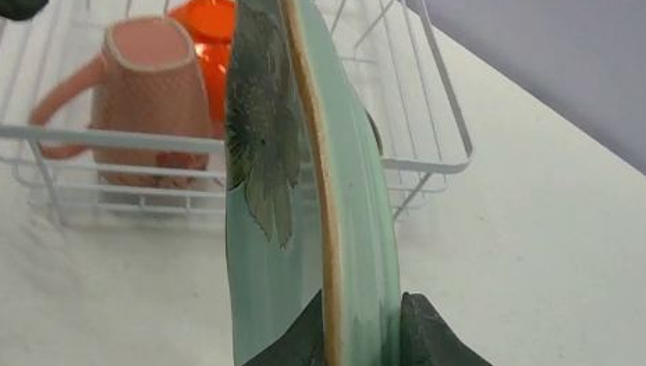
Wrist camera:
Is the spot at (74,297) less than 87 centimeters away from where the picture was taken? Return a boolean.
True
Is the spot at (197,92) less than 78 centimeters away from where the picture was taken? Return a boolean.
True
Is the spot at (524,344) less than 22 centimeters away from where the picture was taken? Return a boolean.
False
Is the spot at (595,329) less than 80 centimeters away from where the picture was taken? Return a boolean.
True
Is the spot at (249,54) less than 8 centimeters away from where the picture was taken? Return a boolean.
False
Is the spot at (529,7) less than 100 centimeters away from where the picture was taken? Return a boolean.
True
